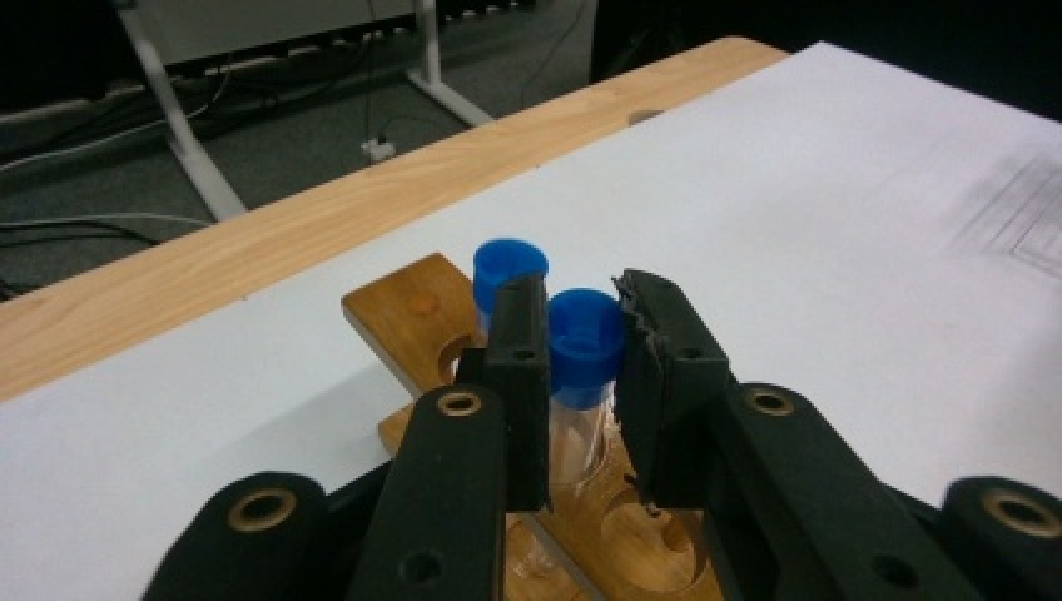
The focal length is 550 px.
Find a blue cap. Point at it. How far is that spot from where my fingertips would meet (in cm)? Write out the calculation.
Where the fingertips would meet: pixel (577, 337), depth ≈ 11.4 cm
Blue cap: pixel (584, 309), depth ≈ 9.6 cm
Forward = object depth - fingertip depth = 9.6 - 11.4 = -1.8 cm
Right of the fingertips ≈ 0.0 cm
Down from the fingertips ≈ -0.6 cm
Distance = sqrt(forward^2 + right^2 + down^2) = sqrt((-1.8)^2 + 0.0^2 + (-0.6)^2) = 1.9 cm
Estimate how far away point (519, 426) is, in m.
0.077
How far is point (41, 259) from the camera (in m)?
1.178
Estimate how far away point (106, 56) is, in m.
1.606
